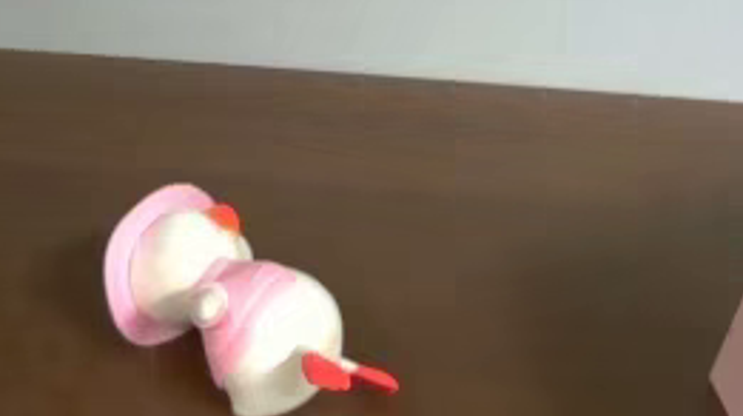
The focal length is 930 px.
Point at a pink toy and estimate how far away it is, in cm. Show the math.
Location: (189, 277)
Endpoints: (121, 225), (315, 388)
Apparent span = √((315 − 121)² + (388 − 225)²) = 253 px
Actual span ≈ 9.9 cm
Depth = focal length × actual span ÷ apparent span = 930 × 9.9 ÷ 253 = 36.4 cm
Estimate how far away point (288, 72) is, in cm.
61.4
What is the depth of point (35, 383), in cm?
35.2
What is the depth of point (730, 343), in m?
0.370
